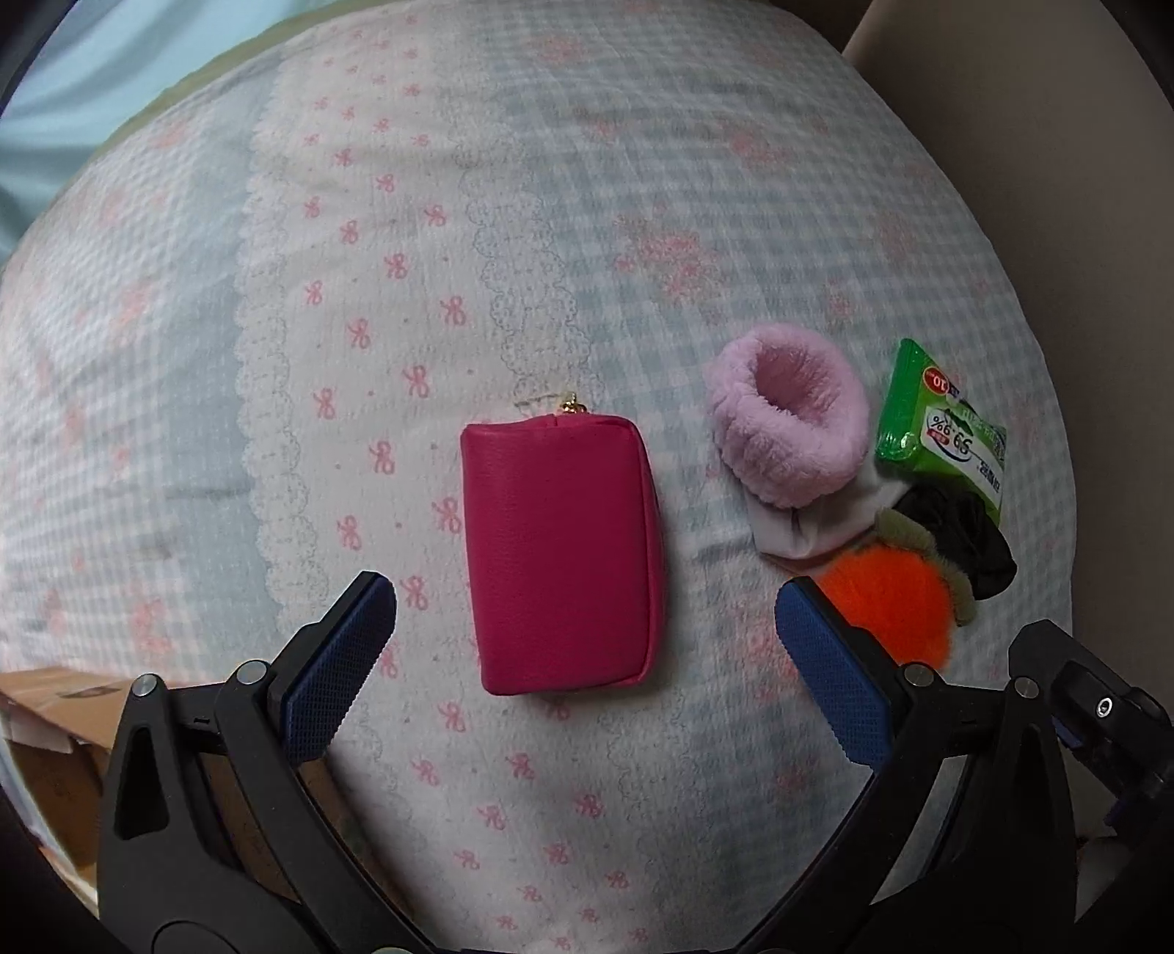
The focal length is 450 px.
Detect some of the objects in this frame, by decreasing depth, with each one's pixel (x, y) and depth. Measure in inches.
1. light gray cloth: [814, 530], 7.0 in
2. green wet wipes pack: [927, 427], 7.0 in
3. pink fluffy wristband: [789, 411], 6.6 in
4. magenta leather pouch: [563, 538], 5.8 in
5. orange plush ball: [897, 596], 5.5 in

